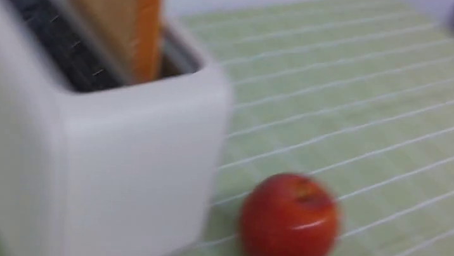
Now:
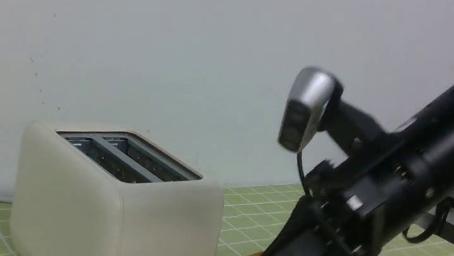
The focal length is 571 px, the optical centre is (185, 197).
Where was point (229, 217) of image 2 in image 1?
[248, 61]
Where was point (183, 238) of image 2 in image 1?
[167, 164]
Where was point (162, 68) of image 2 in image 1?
out of view
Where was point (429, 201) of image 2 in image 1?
moved
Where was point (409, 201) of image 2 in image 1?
moved
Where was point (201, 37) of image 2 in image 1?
out of view
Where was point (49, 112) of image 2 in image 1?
out of view
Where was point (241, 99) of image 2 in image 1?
out of view
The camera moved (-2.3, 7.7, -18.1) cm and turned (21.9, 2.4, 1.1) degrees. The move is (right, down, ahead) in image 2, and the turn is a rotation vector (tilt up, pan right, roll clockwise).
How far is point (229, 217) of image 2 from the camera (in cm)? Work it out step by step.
Match in image 1: (248, 61)
Lens distortion: small
With the camera's turn undone = (248, 61) rotated by (-21.9, -2.4, -1.1) degrees = (222, 282)
Disparity in y = 282 − 217 = 65 px
Pixels from centre = 282 − 197 = 85 px
Depth = (focal length × move down − pixels from centre × move ahead) ÷ disparity = (571 × 7.7 − 85 × (-18.1)) ÷ 65 = (4396.7 − (-1538.5)) ÷ 65 = 5935.2 ÷ 65 = 91.3 cm
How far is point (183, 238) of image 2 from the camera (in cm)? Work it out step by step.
Match in image 1: (167, 164)
Lens distortion: small
With the camera's turn undone = (167, 164) rotated by (-21.9, -2.4, -1.1) degrees = (143, 390)
Disparity in y = 390 − 238 = 152 px
Pixels from centre = 390 − 197 = 193 px
Depth = (focal length × move down − pixels from centre × move ahead) ÷ disparity = (571 × 7.7 − 193 × (-18.1)) ÷ 152 = (4396.7 − (-3493.3)) ÷ 152 = 7890 ÷ 152 = 51.9 cm
